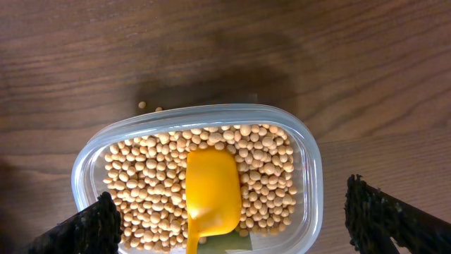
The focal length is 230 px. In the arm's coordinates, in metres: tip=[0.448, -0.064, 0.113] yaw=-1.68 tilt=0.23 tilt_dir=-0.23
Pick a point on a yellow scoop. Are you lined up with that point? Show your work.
Yellow scoop: at (213, 196)
Where the gripper would land: (221, 157)
Gap right in the picture ≈ -0.005 m
Gap up in the picture ≈ -0.026 m
Picture right, in the arm's axes = (cos(yaw), sin(yaw)) = (cos(-1.68), sin(-1.68)) = (-0.109, -0.994)
Picture up, in the arm's axes = (-sin(yaw), cos(yaw)) = (0.994, -0.109)
Move = gap right · picture right + gap up · picture up = -0.005 · (-0.109, -0.994) + (-0.026) · (0.994, -0.109) = (-0.025, 0.008) m
Target = tip + move = (0.448, -0.064) + (-0.025, 0.008) = (0.423, -0.056) m
Length of the move = √((-0.025)² + 0.008²) = 0.026 m
Lined up (within 0.02 m)? 0.026 ≥ 0.02, so no
